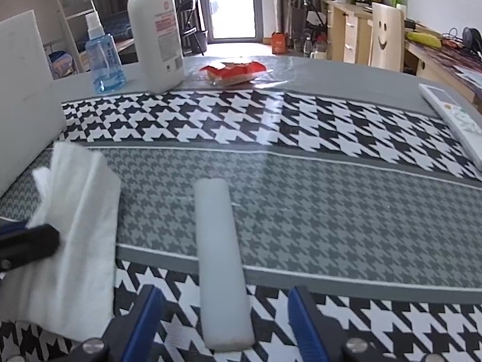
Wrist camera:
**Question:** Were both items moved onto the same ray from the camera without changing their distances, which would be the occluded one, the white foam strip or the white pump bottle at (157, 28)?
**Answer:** the white pump bottle

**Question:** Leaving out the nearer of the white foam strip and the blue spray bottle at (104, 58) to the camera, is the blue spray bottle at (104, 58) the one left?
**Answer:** yes

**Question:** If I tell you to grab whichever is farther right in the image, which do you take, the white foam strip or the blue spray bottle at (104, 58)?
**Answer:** the white foam strip

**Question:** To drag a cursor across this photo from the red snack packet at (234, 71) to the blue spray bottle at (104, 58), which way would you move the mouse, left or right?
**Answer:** left

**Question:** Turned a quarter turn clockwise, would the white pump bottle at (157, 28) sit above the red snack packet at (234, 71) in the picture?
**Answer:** yes

